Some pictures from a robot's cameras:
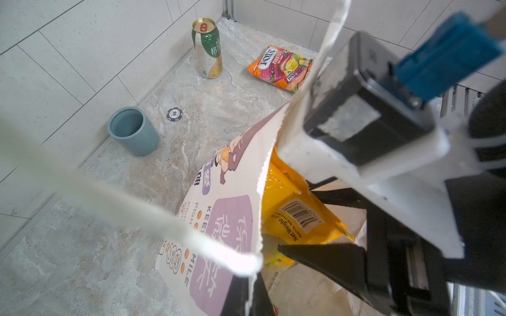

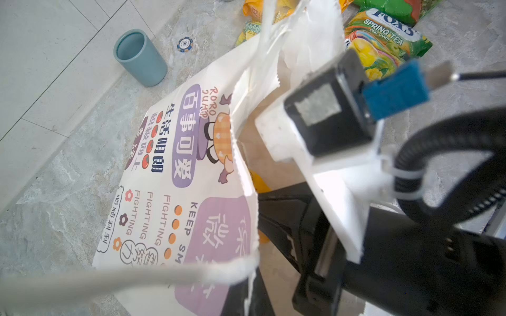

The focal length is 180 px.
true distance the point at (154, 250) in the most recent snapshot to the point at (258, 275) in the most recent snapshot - 0.10 metres
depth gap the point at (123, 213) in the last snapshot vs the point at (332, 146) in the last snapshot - 0.12 metres
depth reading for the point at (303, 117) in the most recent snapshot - 0.07 metres
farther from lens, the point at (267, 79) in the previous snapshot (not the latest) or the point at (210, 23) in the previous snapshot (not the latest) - the point at (267, 79) in the previous snapshot (not the latest)
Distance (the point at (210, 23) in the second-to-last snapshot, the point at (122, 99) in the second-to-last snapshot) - 0.29 metres
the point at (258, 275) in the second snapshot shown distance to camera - 0.08 metres
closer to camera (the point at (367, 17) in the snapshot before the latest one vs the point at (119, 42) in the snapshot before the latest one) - the point at (119, 42) in the snapshot before the latest one
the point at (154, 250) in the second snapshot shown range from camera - 0.14 metres
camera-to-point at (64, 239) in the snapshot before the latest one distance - 0.34 metres
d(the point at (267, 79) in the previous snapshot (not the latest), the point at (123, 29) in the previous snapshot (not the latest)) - 0.36 metres
